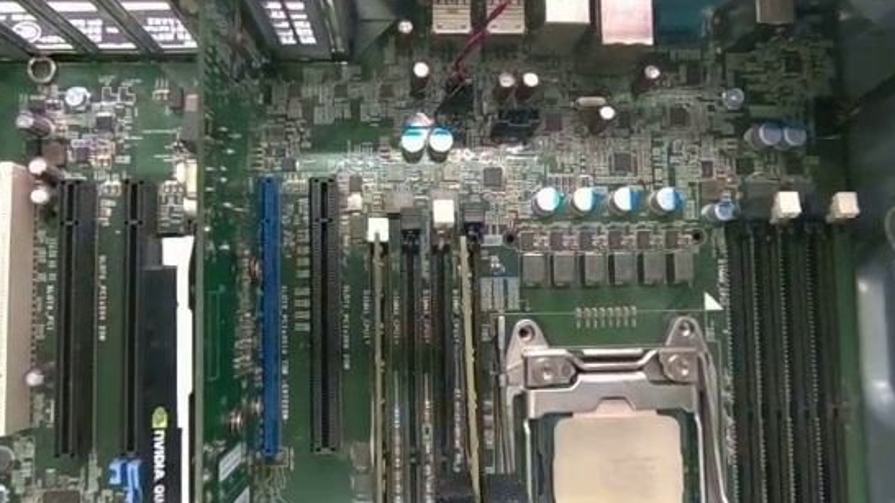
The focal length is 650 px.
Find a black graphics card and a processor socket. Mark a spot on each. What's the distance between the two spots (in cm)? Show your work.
Black graphics card: at (161, 392), depth: about 14.8 cm
Processor socket: at (620, 466), depth: about 21.4 cm
Offset across the image: about 12.9 cm
Depth offset = 21.4 - 14.8 = 6.6 cm
Straight-line distance = sqrt(offset across the image^2 + depth offset^2) = sqrt(12.9^2 + 6.6^2) = 14.5 cm
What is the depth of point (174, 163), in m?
0.22
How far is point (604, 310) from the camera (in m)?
0.22
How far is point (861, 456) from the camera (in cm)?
22.5
